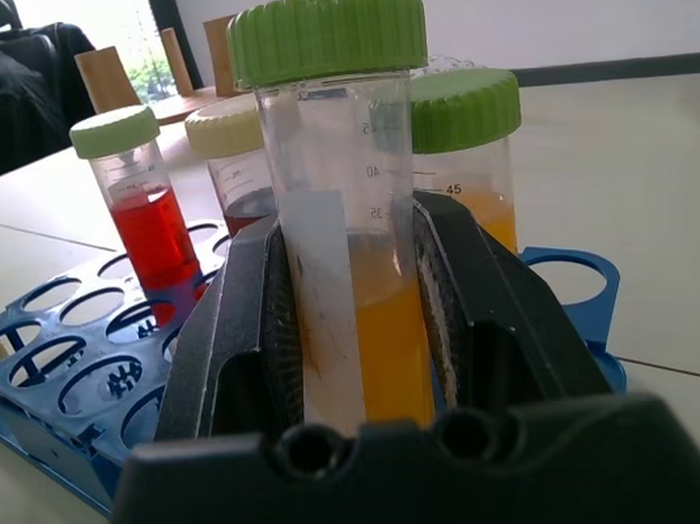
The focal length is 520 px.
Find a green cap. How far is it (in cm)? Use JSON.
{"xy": [342, 30], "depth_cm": 7.3}
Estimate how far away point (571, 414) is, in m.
0.06
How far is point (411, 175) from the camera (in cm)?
9.1
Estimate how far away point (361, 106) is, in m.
0.08
